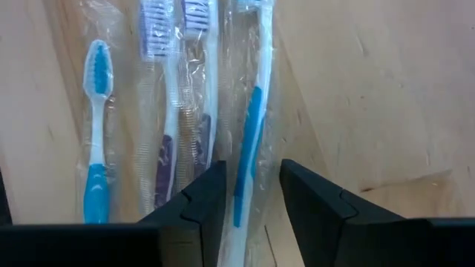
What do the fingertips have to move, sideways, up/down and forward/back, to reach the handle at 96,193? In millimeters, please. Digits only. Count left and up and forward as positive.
[84, -19, 10]
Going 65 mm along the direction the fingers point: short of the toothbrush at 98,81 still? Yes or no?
No.
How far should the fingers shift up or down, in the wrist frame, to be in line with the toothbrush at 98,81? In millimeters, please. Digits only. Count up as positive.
37
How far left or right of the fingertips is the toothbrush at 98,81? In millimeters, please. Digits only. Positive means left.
80
